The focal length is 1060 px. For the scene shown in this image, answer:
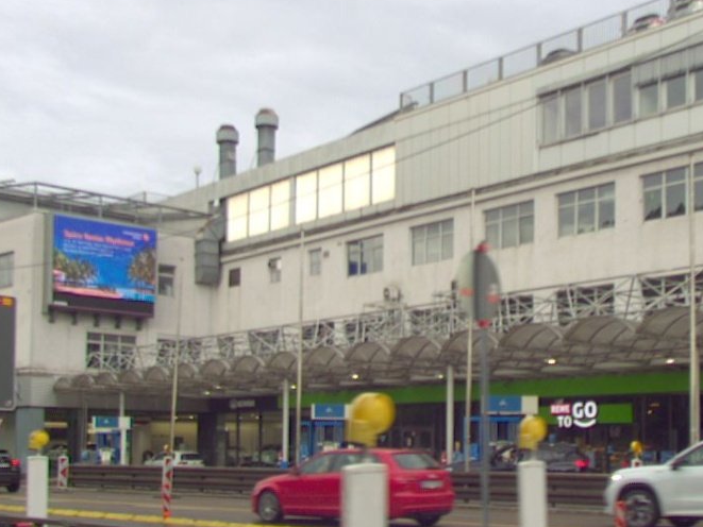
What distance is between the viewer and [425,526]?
16901mm

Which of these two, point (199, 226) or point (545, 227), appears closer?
point (545, 227)

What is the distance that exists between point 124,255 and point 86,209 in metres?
8.13

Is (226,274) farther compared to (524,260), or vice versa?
(226,274)

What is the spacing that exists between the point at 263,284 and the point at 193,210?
29.5 ft

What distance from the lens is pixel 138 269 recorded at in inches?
2294

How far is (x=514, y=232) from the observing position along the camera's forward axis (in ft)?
149

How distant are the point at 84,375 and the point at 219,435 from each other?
8.78 meters

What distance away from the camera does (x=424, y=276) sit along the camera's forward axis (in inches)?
1909

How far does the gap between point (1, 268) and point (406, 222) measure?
23388mm

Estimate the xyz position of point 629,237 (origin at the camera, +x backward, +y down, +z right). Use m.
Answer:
(-40.01, -0.93, 10.44)

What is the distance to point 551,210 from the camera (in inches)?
1699

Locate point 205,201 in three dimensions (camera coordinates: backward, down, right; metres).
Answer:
(-63.73, -3.45, -8.54)

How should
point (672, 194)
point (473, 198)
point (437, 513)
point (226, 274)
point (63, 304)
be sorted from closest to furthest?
1. point (437, 513)
2. point (672, 194)
3. point (473, 198)
4. point (63, 304)
5. point (226, 274)

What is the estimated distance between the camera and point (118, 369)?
58.0m

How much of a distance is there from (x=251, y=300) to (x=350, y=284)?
28.6 ft

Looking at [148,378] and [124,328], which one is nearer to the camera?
[148,378]

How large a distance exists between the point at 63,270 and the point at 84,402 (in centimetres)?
682

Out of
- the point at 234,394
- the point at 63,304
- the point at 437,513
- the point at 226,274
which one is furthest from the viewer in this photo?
the point at 226,274

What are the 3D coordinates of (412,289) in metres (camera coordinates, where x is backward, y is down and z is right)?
(-49.03, 1.21, 2.80)

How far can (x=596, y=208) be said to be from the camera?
41542 mm

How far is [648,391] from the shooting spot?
37824 mm

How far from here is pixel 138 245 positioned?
58406 mm
